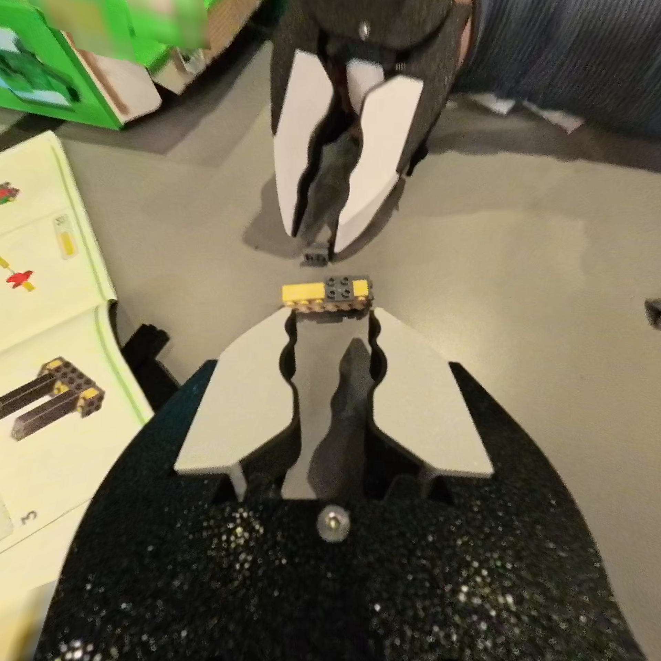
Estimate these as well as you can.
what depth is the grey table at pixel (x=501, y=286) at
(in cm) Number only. 17.6
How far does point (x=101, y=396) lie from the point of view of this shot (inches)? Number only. 5.6
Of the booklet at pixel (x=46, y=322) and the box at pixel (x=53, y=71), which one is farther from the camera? box
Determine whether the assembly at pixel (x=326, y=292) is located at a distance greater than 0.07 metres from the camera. yes
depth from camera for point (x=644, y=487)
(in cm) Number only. 13.0
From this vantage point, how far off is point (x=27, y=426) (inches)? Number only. 5.4
